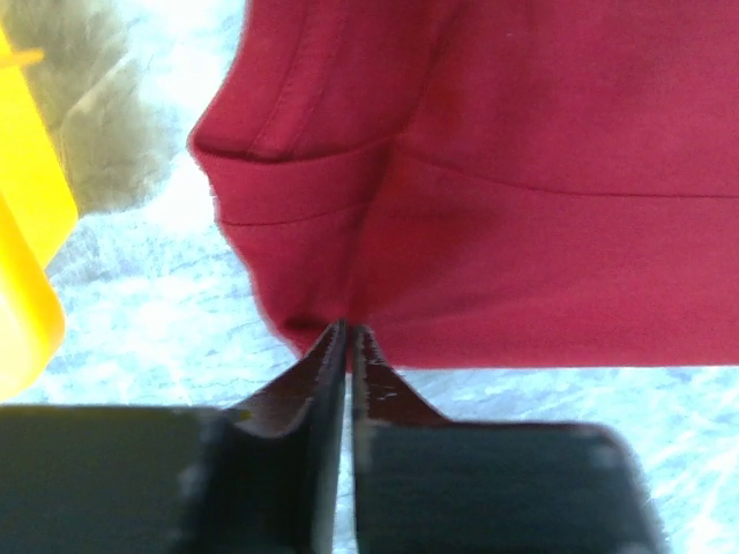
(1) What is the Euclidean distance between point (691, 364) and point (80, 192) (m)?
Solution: about 0.255 m
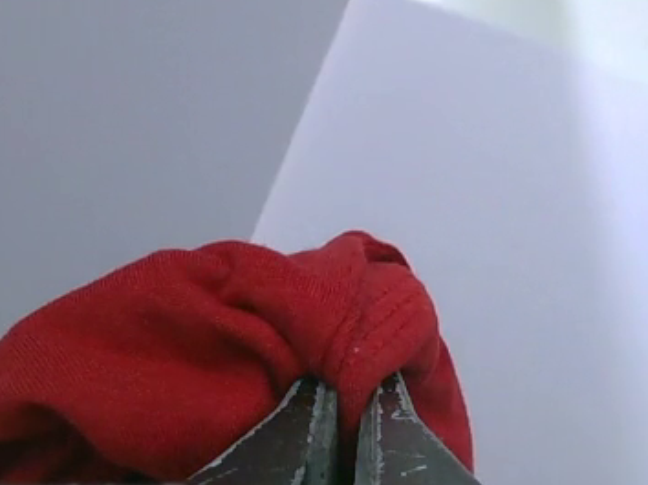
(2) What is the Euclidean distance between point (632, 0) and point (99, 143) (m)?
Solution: about 0.426 m
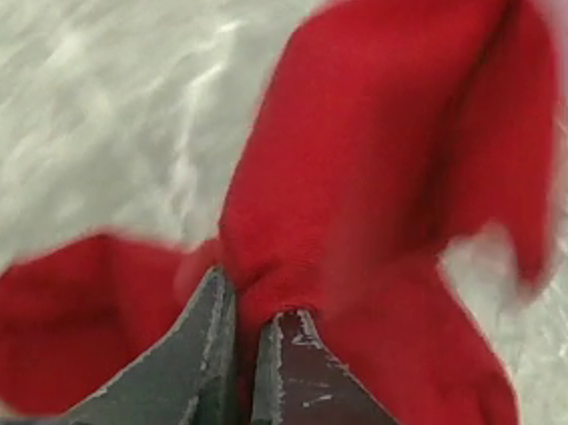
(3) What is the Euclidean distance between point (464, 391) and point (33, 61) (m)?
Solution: about 0.327 m
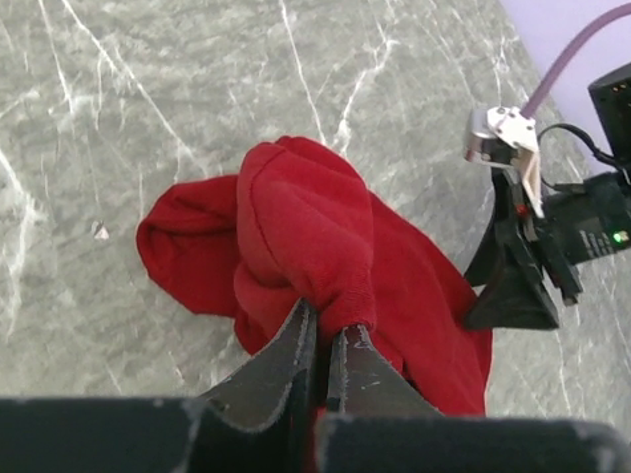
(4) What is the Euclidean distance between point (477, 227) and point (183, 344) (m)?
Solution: about 0.320 m
